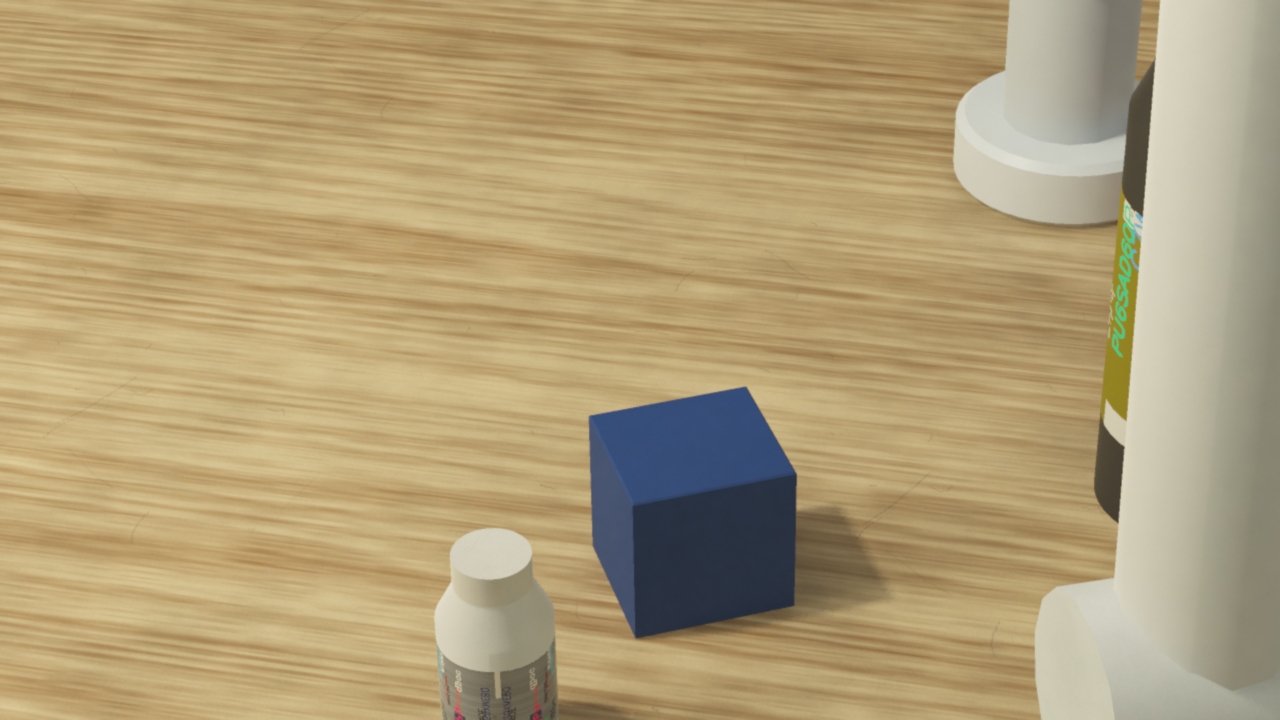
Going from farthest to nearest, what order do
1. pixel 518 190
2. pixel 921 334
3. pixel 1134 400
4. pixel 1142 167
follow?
pixel 518 190 → pixel 921 334 → pixel 1142 167 → pixel 1134 400

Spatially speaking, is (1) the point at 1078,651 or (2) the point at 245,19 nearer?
(1) the point at 1078,651

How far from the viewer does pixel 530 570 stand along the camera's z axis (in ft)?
3.460

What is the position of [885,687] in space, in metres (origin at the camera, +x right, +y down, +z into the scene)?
(0.096, 0.128, 1.131)

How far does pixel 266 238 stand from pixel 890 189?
310 mm

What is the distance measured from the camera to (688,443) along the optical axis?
115.0cm

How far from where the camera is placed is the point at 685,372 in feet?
4.300

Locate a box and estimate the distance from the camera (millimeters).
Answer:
(692, 511), 1129 millimeters

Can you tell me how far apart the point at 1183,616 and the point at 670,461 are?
305mm

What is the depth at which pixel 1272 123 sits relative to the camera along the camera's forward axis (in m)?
0.786

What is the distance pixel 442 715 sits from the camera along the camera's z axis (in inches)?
42.97

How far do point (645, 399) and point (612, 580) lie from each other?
136 millimetres

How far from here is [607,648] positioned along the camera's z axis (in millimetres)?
1153

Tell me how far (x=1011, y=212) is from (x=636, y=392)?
9.09 inches

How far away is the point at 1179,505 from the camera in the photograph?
861 millimetres

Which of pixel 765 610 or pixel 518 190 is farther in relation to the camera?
pixel 518 190

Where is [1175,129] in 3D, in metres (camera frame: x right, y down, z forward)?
(0.149, -0.064, 0.805)

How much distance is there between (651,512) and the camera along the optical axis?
1.123 metres
